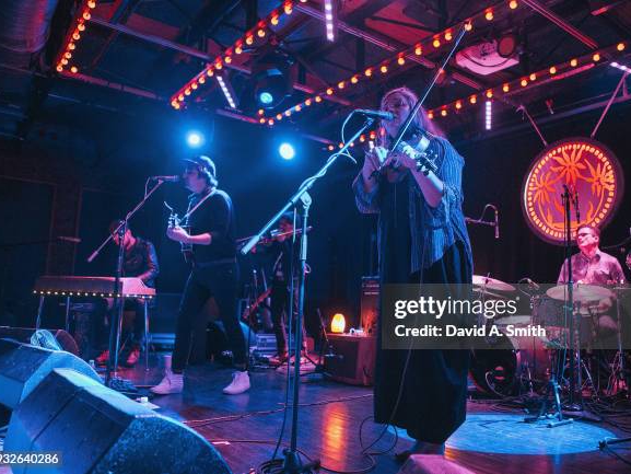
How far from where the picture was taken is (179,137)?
8771 millimetres

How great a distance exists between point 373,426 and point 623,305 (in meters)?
4.01

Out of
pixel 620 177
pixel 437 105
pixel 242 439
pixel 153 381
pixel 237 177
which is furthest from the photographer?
pixel 237 177

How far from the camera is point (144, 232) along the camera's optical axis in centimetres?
1032

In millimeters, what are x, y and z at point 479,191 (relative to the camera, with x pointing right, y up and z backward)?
(2674, 748, -8218)

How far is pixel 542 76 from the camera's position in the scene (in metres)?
6.17

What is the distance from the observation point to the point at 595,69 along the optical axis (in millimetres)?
6360

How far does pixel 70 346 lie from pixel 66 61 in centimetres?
387

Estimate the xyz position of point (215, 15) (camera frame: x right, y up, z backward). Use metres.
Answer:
(-1.21, 2.69, -6.17)

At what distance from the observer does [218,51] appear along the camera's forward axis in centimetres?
775

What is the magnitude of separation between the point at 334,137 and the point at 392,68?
3.70 meters

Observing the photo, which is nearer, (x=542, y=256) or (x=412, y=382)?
(x=412, y=382)

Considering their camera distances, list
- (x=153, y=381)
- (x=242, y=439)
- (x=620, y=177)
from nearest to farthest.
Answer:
(x=242, y=439), (x=153, y=381), (x=620, y=177)

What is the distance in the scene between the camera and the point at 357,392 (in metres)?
5.16

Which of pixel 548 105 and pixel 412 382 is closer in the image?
pixel 412 382

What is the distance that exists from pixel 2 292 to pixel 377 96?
7422 millimetres

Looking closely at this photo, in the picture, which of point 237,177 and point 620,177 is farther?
point 237,177

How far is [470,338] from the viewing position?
2343mm

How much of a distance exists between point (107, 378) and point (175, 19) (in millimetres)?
5259

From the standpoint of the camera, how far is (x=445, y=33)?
5445 mm

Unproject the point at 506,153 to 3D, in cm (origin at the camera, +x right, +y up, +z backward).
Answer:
(300, 130, -789)

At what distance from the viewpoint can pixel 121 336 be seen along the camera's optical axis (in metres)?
7.25

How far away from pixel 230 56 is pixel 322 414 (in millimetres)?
4405
